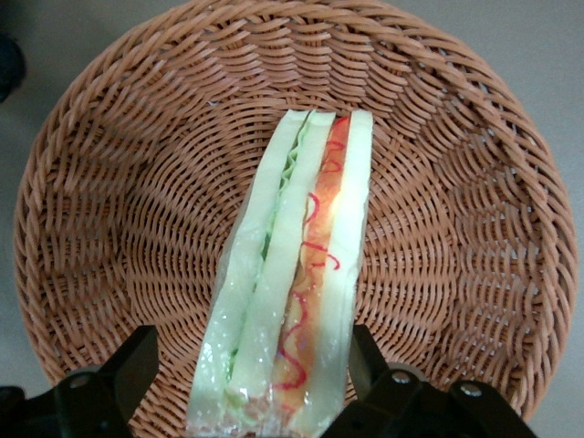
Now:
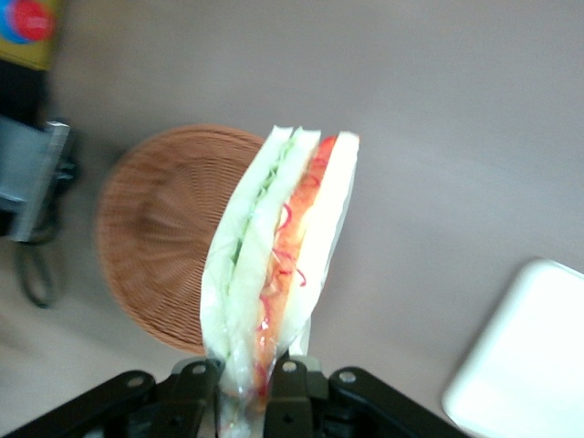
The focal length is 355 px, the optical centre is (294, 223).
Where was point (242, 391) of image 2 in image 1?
moved
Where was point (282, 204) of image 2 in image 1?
moved
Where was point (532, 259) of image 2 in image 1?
out of view
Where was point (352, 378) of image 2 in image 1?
on the gripper
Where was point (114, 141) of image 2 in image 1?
[109, 26]
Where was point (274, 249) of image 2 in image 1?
moved
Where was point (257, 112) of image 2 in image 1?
[434, 21]
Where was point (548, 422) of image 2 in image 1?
out of view
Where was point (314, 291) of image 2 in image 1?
moved
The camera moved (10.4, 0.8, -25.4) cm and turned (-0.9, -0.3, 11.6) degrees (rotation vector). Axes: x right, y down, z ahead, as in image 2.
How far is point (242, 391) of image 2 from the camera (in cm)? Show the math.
Same point in image 1: it moved, so can't triangulate
Depth ≈ 12.4 cm
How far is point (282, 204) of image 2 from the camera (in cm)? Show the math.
Same point in image 1: it moved, so can't triangulate
Depth ≈ 15.3 cm
